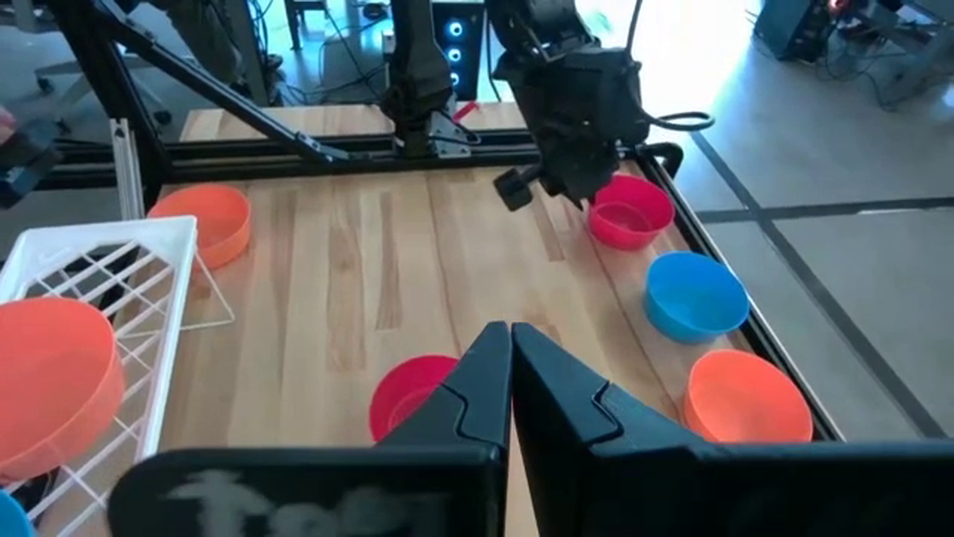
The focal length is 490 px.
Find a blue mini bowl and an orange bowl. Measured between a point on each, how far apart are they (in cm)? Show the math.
Blue mini bowl: pixel (696, 299), depth: about 60.6 cm
Orange bowl: pixel (61, 379), depth: about 31.7 cm
Difference across the image: about 55.0 cm
Depth difference = 60.6 - 31.7 = 28.9 cm
Total distance = sqrt(difference across the image^2 + depth difference^2) = sqrt(55.0^2 + 28.9^2) = 62.1 cm
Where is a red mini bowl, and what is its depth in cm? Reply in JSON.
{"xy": [631, 211], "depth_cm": 71.2}
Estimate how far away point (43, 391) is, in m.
0.313
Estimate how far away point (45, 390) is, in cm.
31.4
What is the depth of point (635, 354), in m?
0.561
